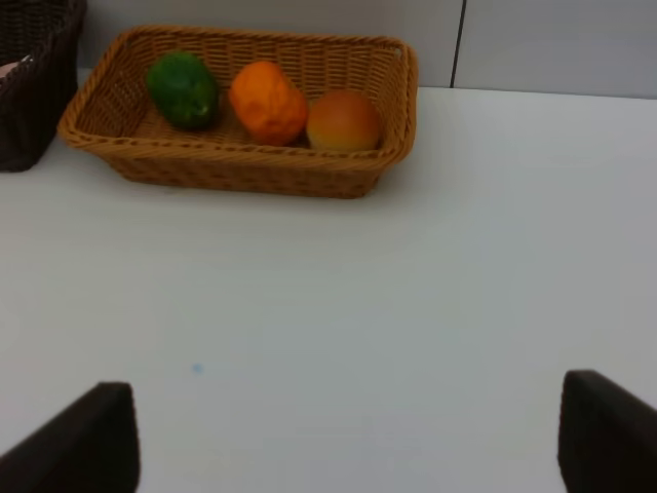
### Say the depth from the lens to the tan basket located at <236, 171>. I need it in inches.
It's 19.0in away.

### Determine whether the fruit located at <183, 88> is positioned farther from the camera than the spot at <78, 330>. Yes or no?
yes

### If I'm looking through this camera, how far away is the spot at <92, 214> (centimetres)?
Roughly 49.6cm.

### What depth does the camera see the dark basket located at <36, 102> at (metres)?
0.516m.

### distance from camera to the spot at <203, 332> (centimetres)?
The camera is 41.3cm from the spot at <203, 332>.

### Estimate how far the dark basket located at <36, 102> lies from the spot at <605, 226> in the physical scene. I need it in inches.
That's roughly 18.3in.

